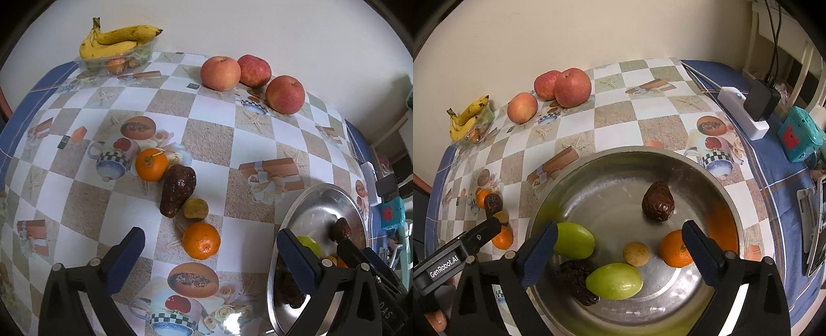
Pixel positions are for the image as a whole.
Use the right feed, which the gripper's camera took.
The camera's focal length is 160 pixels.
Now determine: the white power strip near (740, 114) or the dark rough fruit near (574, 280), which is farther from the camera?
The white power strip

Now determine: the orange near (674, 249) or the point at (596, 204), which is farther from the camera?
The point at (596, 204)

Now determine: the point at (602, 257) or the small tan fruit near (636, 254), which is farther from the camera?
The point at (602, 257)

Now determine: the green mango near (574, 240) or the point at (552, 185), which is farther from the camera?
The point at (552, 185)

